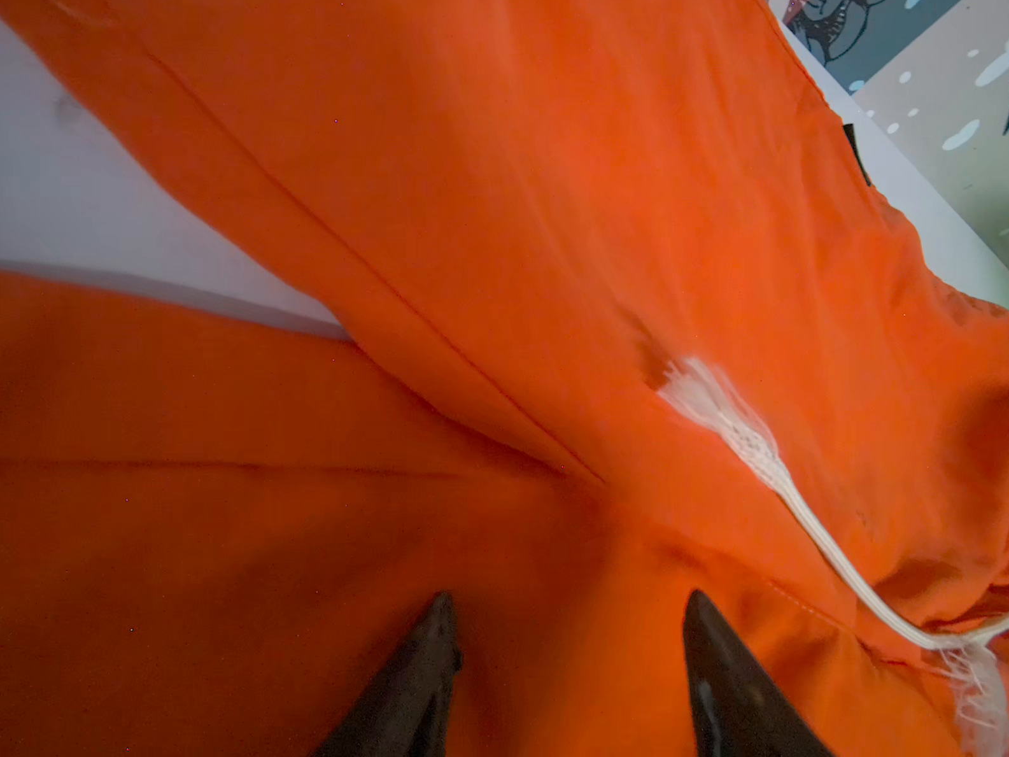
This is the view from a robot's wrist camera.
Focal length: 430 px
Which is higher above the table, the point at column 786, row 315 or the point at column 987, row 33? The point at column 987, row 33 is higher.
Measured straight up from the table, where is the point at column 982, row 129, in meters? Its height is 0.033 meters.
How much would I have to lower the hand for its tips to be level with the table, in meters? The drop is 0.017 meters.
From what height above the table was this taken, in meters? The camera is at 0.107 meters.
